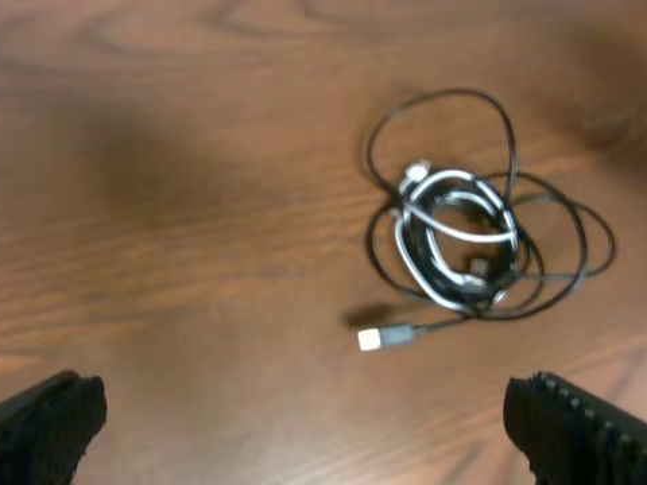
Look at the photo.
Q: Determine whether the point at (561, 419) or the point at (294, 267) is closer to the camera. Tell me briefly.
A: I'd say the point at (561, 419).
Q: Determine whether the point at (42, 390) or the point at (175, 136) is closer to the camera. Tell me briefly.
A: I'd say the point at (42, 390).
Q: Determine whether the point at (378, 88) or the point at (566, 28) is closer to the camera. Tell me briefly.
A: I'd say the point at (378, 88).
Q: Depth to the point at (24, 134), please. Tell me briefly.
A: Estimated at 12.9 in.
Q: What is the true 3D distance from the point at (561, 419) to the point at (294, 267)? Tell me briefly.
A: My estimate is 11.0 in.
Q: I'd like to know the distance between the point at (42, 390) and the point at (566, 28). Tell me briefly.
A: Best guess: 24.4 in.
